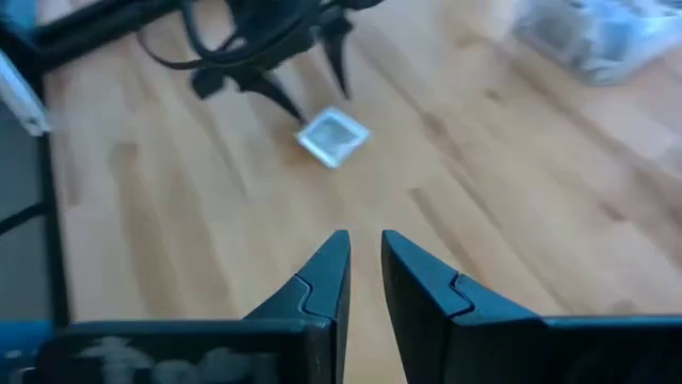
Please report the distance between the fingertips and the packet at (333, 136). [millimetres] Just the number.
251

